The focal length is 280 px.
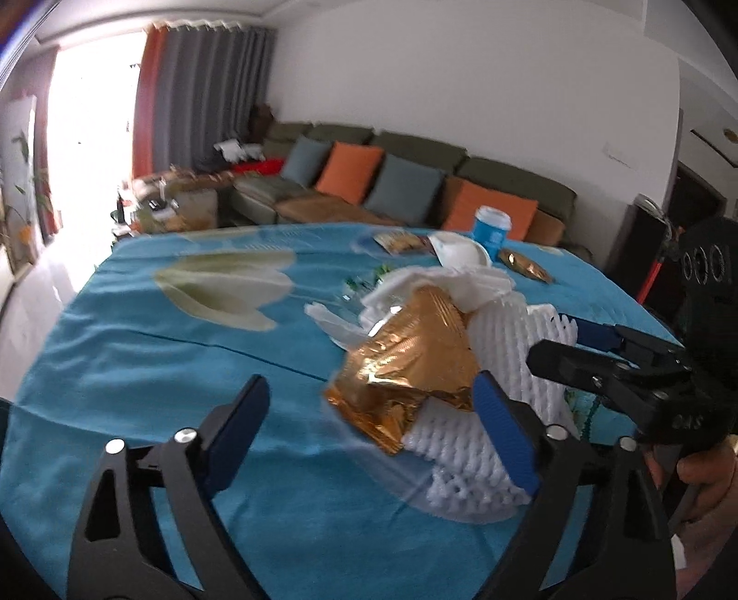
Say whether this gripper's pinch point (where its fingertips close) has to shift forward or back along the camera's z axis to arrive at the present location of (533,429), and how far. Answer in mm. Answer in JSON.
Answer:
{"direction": "back", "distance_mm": 61}

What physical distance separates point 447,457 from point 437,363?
0.052 metres

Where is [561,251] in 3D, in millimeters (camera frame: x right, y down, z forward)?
(468, -115, 580)

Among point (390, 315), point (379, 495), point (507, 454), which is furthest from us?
point (390, 315)

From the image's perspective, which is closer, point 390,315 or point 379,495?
point 379,495

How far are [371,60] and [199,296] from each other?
258.3 cm

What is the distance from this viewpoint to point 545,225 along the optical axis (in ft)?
3.936

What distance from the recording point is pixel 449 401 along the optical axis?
13.8 centimetres

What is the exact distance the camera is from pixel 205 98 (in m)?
2.304

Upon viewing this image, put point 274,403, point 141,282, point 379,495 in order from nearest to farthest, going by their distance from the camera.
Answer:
point 379,495 < point 274,403 < point 141,282

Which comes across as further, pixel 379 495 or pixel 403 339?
pixel 403 339

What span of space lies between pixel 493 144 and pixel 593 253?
911mm

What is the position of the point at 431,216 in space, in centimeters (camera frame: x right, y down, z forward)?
(34.2, -47.1, 156.0)

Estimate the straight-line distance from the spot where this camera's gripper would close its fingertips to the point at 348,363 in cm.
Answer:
4.2

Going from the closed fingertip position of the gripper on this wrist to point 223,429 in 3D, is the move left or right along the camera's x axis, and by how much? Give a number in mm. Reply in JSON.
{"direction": "left", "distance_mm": 44}

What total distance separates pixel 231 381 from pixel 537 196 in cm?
160.9

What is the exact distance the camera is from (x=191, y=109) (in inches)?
89.34

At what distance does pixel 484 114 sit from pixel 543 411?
6.326ft

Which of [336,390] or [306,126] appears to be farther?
[306,126]

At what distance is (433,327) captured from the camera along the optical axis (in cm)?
15.8

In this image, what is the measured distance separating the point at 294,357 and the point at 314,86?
312.4 centimetres

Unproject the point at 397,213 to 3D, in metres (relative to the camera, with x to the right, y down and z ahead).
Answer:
(0.148, -0.483, 1.576)

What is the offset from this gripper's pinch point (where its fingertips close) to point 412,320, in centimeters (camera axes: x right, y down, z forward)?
(2.5, -2.2, 3.7)

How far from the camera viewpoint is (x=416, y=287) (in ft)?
0.611

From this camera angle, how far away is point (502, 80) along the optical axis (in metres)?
1.263

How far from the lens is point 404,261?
1.168ft

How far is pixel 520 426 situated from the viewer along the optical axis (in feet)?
0.238
